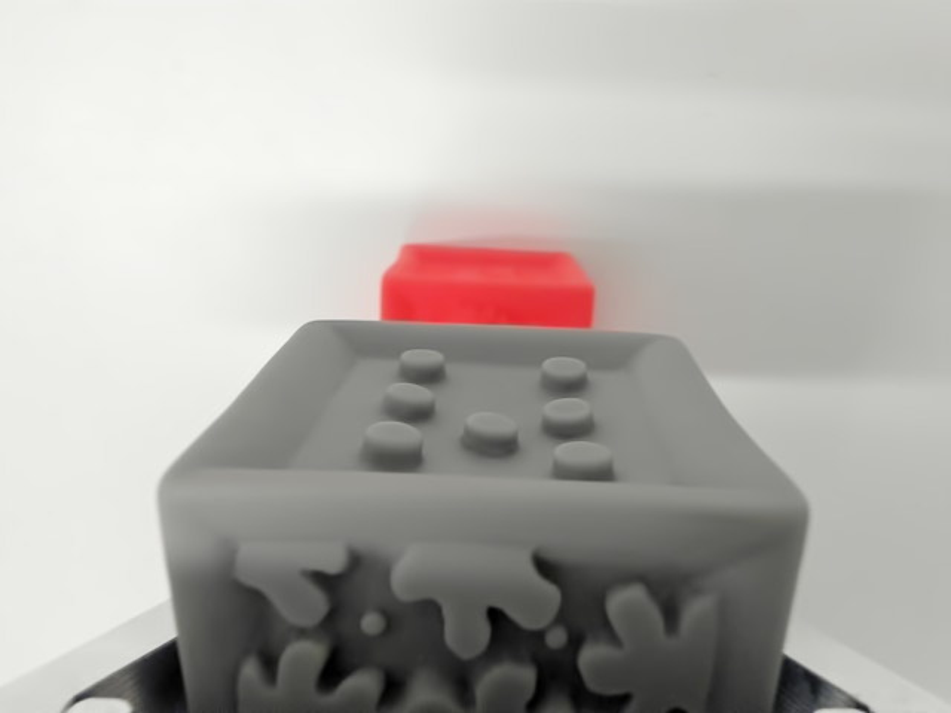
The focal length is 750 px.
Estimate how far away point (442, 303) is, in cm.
19.1
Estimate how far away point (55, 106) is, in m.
0.228
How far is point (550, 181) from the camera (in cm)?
23.1
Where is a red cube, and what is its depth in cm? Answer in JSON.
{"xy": [437, 282], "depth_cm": 19.0}
